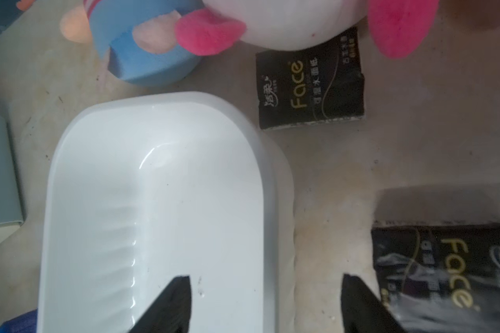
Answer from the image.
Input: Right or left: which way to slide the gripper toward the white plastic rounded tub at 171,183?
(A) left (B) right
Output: (A) left
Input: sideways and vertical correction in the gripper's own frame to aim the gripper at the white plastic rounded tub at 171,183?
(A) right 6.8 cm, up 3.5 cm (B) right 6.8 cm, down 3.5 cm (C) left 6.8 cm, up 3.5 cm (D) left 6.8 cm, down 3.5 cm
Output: (D) left 6.8 cm, down 3.5 cm
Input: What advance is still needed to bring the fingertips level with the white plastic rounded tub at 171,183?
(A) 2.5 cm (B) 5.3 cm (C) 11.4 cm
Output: (C) 11.4 cm
